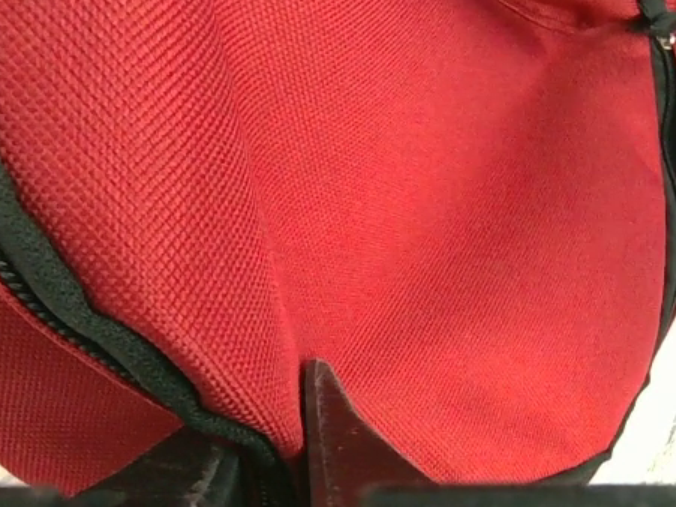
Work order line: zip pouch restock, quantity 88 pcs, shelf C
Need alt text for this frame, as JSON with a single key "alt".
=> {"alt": "Close-up of a red woven fabric item with black trim, with dark gripper parts at the bottom edge"}
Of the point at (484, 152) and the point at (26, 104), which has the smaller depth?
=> The point at (26, 104)
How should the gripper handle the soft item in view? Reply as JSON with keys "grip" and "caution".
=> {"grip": "pinch a fold of the cloth gently and lift slowly", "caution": "keep the jaws from snagging the zip or edging"}
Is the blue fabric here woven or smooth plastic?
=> Woven, but it's red, not blue
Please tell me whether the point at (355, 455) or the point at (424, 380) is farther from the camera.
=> The point at (424, 380)
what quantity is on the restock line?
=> 88 pcs
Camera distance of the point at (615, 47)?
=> About 263 millimeters
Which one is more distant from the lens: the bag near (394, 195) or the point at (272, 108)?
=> The bag near (394, 195)
